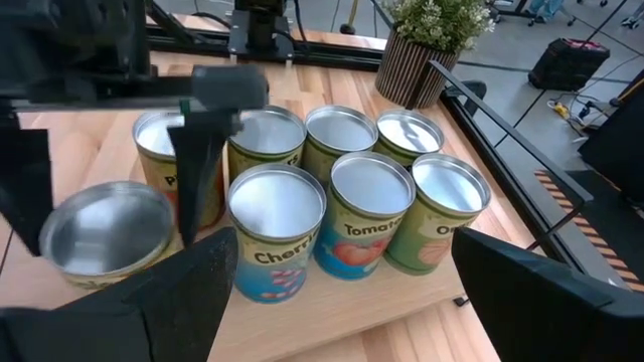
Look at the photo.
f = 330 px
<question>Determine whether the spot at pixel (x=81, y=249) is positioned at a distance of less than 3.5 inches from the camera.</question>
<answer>No.</answer>
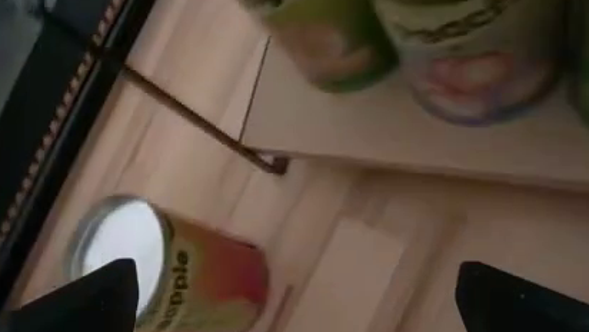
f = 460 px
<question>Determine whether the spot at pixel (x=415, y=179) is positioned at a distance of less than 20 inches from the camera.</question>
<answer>Yes.</answer>
